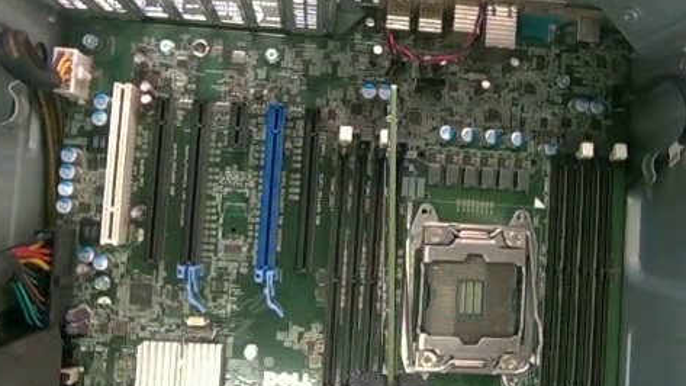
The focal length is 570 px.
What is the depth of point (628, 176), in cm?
33.9
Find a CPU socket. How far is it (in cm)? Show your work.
Pixel: (470, 273)
Edge pixels: (470, 373), (477, 225)
Apparent size = sqrt((477 - 470)**2 + (373 - 225)**2) = 148 px
Real size ~ 8.3 cm
Distance = focal length * real size / apparent size = 570 * 8.3 / 148 = 32.0 cm
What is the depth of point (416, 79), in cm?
32.9
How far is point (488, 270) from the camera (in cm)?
32.6
